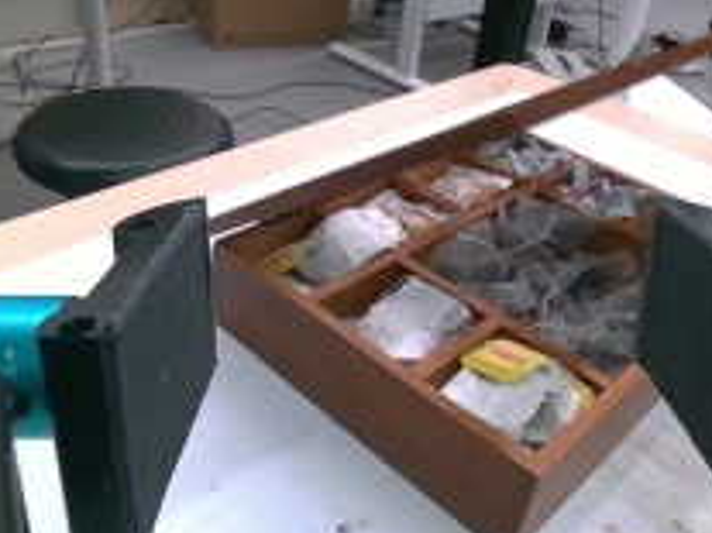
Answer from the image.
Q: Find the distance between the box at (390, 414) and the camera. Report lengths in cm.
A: 31.6 cm
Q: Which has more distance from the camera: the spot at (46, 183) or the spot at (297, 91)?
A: The spot at (297, 91)
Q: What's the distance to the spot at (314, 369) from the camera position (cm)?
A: 34.5 cm
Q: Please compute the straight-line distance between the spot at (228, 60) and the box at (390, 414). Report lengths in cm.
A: 240.9 cm
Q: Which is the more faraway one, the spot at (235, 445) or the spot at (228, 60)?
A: The spot at (228, 60)
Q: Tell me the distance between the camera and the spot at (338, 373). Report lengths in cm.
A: 33.3 cm
